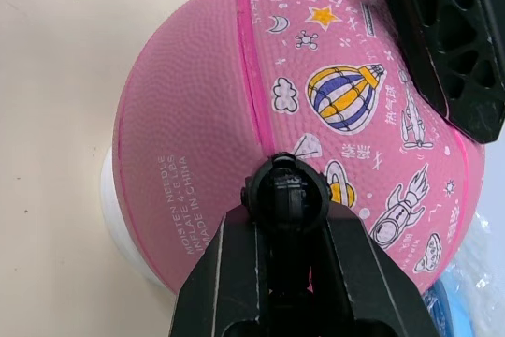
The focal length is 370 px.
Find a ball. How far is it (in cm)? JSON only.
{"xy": [279, 61], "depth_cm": 10.3}
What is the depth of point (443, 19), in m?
0.100
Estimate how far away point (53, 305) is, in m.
0.173
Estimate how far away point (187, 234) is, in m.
0.117
